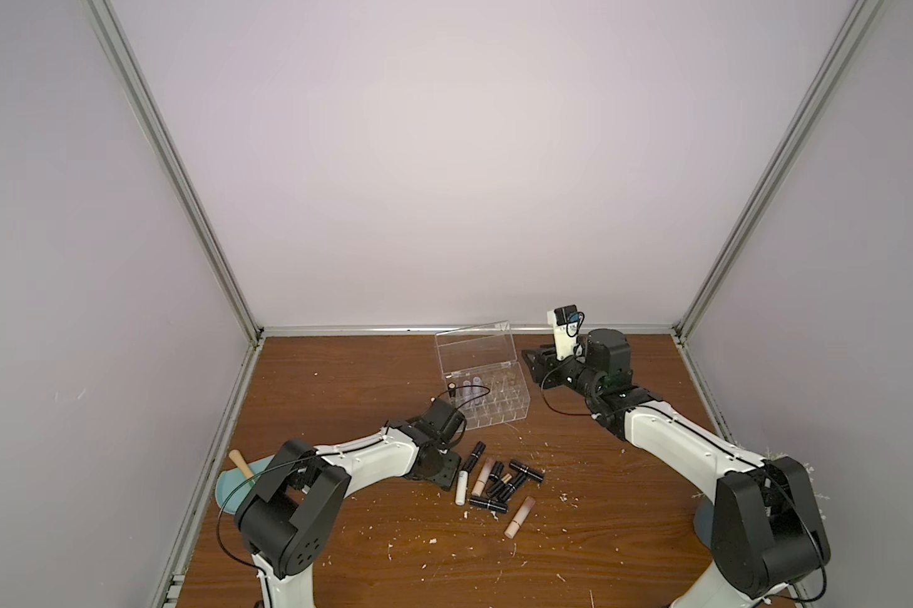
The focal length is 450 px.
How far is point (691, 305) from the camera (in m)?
1.195
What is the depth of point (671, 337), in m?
1.234
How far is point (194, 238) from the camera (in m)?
1.017
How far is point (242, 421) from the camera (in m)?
1.083
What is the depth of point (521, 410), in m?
1.064
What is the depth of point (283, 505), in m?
0.520
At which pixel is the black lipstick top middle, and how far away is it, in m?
(479, 448), 0.987 m
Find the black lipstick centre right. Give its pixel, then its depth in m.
(504, 496), 0.917 m
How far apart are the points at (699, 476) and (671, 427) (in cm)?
7.6
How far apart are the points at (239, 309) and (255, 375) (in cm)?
18.0
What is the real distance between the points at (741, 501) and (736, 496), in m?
0.007
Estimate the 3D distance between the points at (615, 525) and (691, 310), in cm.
63.9
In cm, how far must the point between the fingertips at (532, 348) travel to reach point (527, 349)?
3.6
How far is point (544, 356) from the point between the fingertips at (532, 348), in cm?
10.5
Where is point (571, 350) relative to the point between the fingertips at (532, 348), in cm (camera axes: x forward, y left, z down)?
-9.7, -4.8, 0.9
